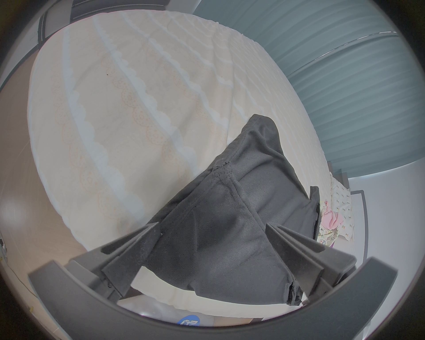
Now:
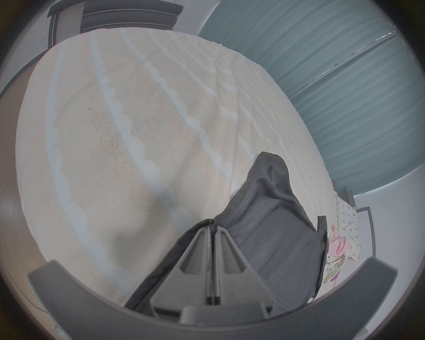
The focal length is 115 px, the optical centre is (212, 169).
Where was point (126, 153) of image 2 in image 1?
[143, 105]
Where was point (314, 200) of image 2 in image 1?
[306, 171]
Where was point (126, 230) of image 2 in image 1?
[143, 161]
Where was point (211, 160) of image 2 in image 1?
[211, 115]
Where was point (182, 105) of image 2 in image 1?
[184, 73]
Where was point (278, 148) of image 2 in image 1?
[271, 115]
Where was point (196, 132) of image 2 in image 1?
[198, 93]
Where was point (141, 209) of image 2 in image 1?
[155, 145]
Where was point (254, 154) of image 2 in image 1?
[248, 116]
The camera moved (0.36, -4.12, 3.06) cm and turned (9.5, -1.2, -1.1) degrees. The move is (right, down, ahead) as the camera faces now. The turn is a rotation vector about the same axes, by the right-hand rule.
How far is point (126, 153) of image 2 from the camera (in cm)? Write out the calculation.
Same point in image 1: (143, 105)
Lens distortion: too large to triangulate
Estimated depth: about 9.2 cm
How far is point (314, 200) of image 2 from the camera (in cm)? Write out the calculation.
Same point in image 1: (306, 171)
Lens distortion: too large to triangulate
Estimated depth: about 33.5 cm
